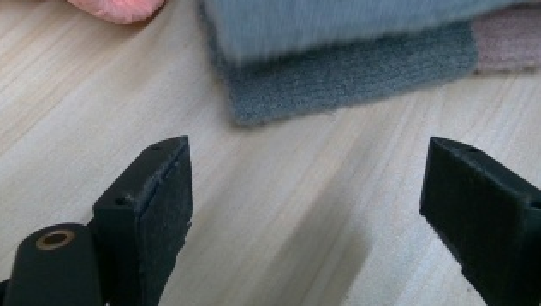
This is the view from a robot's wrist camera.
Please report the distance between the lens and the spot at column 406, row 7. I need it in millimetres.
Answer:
Approximately 107 millimetres.
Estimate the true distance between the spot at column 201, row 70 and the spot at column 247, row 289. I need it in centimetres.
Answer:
My estimate is 7.8 centimetres.
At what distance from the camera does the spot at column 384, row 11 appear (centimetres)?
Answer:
It's roughly 10.6 centimetres from the lens.
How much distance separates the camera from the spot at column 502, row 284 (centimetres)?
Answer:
It's 6.8 centimetres away.
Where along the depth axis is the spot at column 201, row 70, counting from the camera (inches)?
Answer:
Close to 5.4 inches.
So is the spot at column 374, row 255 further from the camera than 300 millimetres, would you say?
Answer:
no
